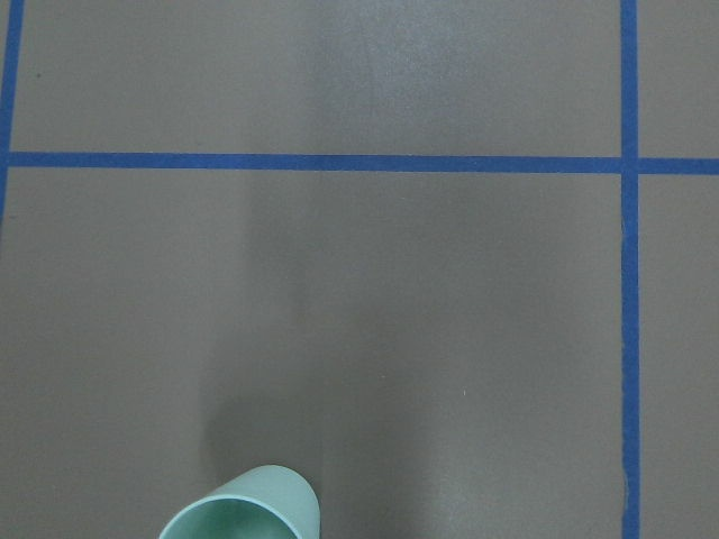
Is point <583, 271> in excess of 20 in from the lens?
nope
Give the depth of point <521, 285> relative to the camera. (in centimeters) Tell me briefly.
Seen from the camera, point <521, 285> lies at a depth of 31.7 cm.
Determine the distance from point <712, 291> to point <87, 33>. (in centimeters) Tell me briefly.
The straight-line distance between point <712, 291> and point <87, 33> is 43.2 cm.
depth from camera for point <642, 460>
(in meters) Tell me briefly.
In this image, the depth of point <642, 460> is roughly 0.306 m.
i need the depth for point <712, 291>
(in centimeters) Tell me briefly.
Point <712, 291> lies at roughly 31.1 cm from the camera.
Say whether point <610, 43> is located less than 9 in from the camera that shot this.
nope
